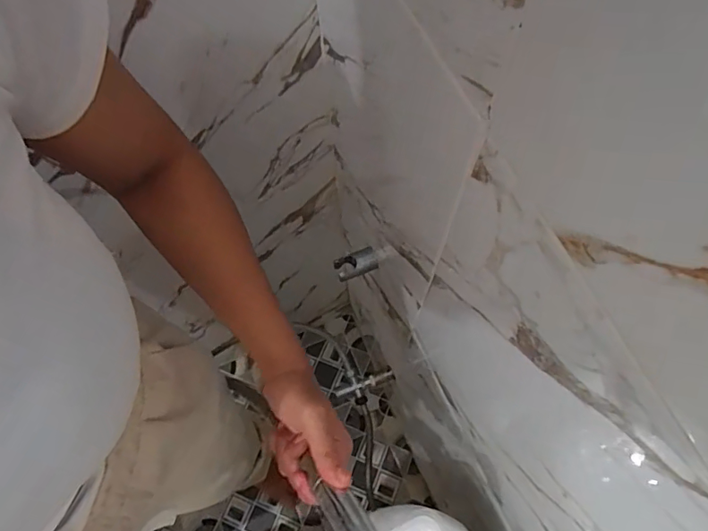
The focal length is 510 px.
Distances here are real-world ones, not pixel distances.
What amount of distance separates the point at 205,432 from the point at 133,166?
0.265m

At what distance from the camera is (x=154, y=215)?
1.251ft

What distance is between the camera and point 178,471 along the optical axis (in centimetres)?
44.5

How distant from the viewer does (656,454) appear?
221 millimetres

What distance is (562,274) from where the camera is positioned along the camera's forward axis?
0.778 ft

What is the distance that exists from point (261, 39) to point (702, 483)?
447 mm

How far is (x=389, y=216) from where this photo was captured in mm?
514

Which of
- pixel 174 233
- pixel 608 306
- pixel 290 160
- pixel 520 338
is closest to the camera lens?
pixel 608 306

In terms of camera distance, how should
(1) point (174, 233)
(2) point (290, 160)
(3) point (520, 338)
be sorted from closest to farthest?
(3) point (520, 338) < (1) point (174, 233) < (2) point (290, 160)

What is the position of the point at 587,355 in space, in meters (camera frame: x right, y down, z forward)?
(0.112, 0.043, 0.244)

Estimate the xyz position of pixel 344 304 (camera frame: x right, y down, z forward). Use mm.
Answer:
(-23, 92, 1207)

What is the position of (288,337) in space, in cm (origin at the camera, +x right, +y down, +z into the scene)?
(-5.2, 5.8, 40.6)

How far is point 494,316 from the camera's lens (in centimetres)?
33.8

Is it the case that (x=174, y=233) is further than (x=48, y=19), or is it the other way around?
(x=174, y=233)

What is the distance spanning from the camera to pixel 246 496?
112.2cm

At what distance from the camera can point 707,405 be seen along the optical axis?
0.175 meters

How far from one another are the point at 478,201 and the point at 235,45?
0.287m

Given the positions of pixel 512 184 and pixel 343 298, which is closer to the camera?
pixel 512 184

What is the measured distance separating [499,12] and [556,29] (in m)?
0.031

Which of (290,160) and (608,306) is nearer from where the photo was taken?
(608,306)

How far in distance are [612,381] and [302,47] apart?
1.307 ft

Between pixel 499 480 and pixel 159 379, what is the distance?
328 mm

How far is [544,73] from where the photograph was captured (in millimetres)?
200
